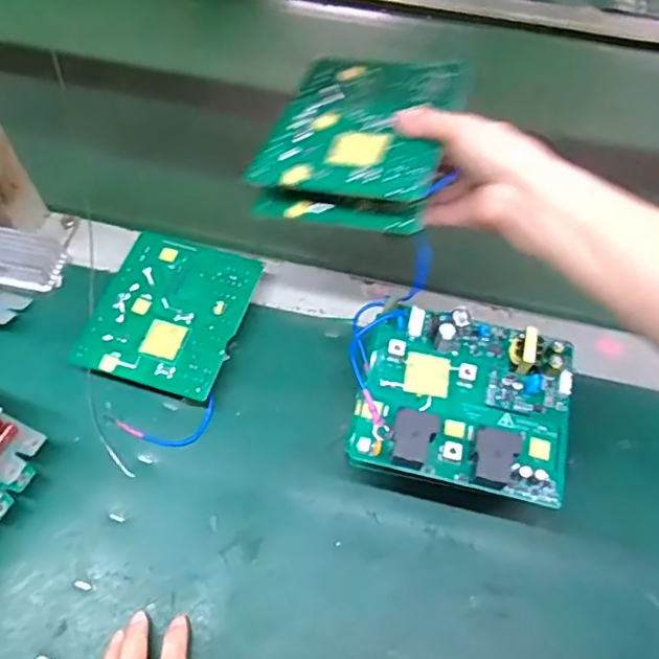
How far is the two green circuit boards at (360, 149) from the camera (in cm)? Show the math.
Edge pixels: (246, 168), (439, 166)
Real size ≈ 12.9 cm
Apparent size = √((439 − 246)² + (168 − 166)²) = 193 px
Focal length ≈ 620 px
Depth = focal length × real size ÷ apparent size = 620 × 12.9 ÷ 193 = 41.4 cm
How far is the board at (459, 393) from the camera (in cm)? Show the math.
Edge pixels: (351, 361), (569, 410)
Real size ≈ 14.3 cm
Apparent size = √((569 − 351)² + (410 − 361)²) = 223 px
Depth = focal length × real size ÷ apparent size = 620 × 14.3 ÷ 223 = 39.8 cm
